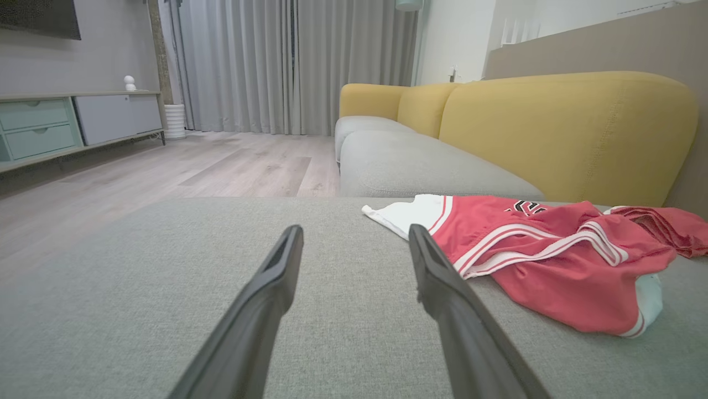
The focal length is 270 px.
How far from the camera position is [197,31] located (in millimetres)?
3131

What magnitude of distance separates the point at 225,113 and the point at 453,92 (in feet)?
10.031

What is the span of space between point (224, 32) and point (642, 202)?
4003 millimetres

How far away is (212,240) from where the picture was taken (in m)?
0.337

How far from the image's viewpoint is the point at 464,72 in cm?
201.6

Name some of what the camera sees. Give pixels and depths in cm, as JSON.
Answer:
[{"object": "jersey", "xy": [530, 249], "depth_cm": 27.2}]

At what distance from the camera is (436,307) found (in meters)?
0.077

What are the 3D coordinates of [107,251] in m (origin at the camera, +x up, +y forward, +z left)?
(-0.048, 0.315, 0.298)

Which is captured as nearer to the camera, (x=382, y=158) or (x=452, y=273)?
(x=452, y=273)

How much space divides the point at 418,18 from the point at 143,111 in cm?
311.4

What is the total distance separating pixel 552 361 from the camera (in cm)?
20.9

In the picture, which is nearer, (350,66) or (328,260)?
(328,260)

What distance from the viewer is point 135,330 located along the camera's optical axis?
0.213 meters

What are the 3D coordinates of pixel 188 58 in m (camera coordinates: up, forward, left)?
(1.876, 3.232, 2.026)

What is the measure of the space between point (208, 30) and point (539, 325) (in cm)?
414.1

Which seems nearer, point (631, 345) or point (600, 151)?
point (631, 345)

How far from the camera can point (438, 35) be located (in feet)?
8.321

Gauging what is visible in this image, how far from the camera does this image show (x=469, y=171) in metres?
0.800
